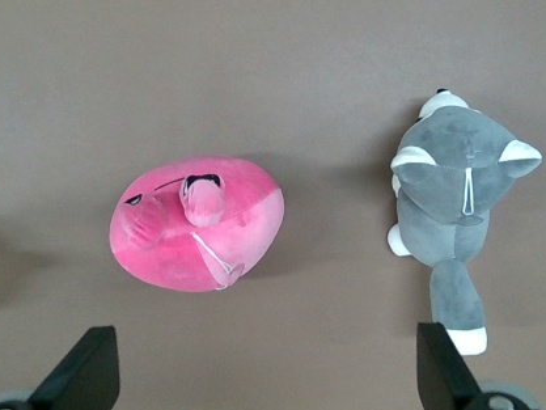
Prompt: so is the toy at column 198, row 219 left of the tool tip or what
Answer yes or no.
Response: yes

Prompt: Estimate how much forward motion is left before the fingertips draw level with the toy at column 198, row 219.
Response: 11.3in

